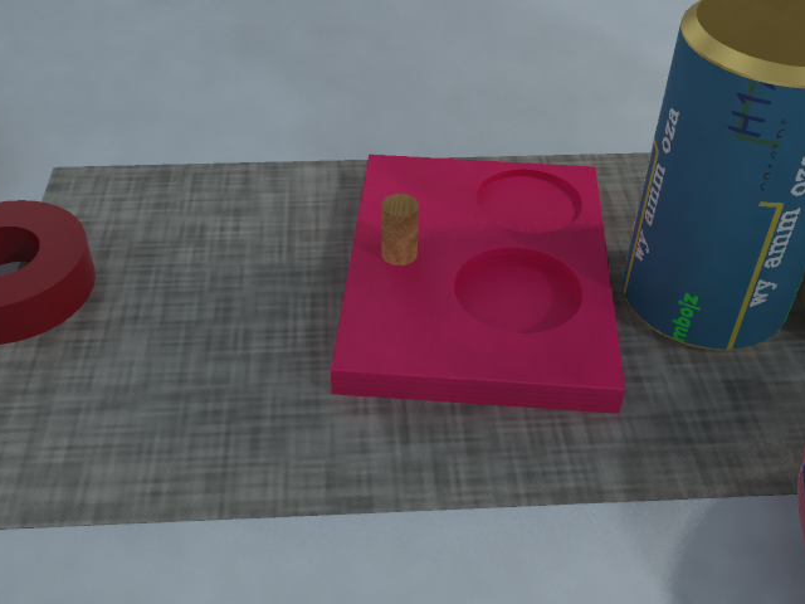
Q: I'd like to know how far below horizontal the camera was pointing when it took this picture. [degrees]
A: 43 degrees
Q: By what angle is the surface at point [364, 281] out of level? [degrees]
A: 0 degrees
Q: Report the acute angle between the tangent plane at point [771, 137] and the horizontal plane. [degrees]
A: 90 degrees
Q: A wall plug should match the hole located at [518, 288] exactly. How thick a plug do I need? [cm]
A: 5 cm
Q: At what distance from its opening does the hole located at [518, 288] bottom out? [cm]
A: 1 cm
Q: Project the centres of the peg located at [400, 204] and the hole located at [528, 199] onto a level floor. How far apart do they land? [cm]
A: 7 cm
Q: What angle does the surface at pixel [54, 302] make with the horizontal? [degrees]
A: 90 degrees
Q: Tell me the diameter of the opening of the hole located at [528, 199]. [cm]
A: 5 cm
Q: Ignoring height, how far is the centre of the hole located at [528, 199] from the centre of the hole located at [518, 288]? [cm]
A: 6 cm
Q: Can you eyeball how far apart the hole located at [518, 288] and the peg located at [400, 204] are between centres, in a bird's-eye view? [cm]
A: 5 cm
